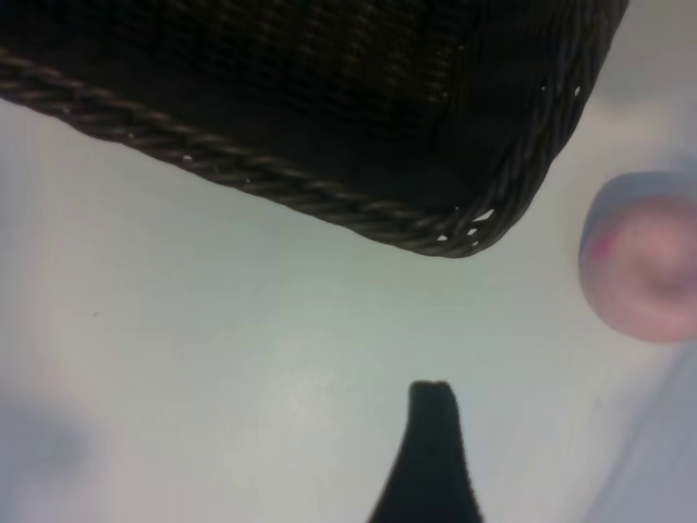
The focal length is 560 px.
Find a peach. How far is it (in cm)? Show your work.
Pixel: (644, 263)
Opposite edges: (638, 202), (638, 338)
Span in the image = 338 - 202 = 136 px
Physical span: about 4.9 cm
Distance = focal length * physical span / span in the image = 560 * 4.9 / 136 = 20.2 cm
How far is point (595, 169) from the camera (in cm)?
22.2
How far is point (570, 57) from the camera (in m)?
0.154
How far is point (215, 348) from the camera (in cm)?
23.5
